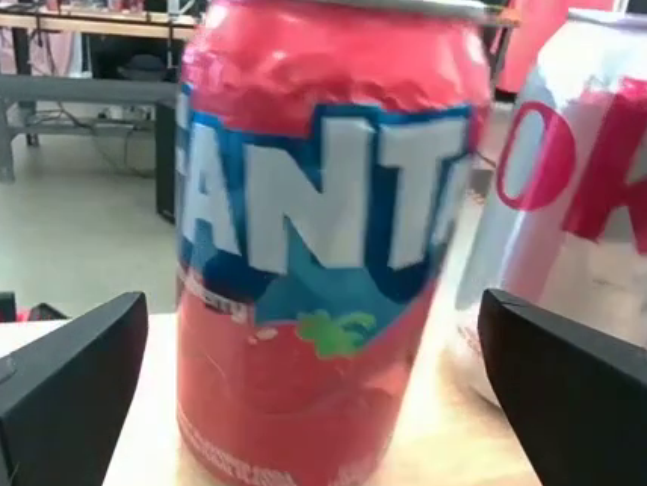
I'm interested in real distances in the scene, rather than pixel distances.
the point at column 443, row 185–the point at column 340, row 403 distance: 6 cm
sensor-to-point at column 47, row 146 distance: 333 cm
the point at column 313, row 367 depth (from camera): 11 cm
the point at column 443, row 185 distance to camera: 10 cm
the point at column 59, row 152 depth from viewpoint: 323 cm
distance from the point at column 59, row 152 to the point at column 200, row 470: 364 cm
the point at column 200, row 470 z distance from camera: 15 cm
the point at column 340, row 403 z-depth: 12 cm
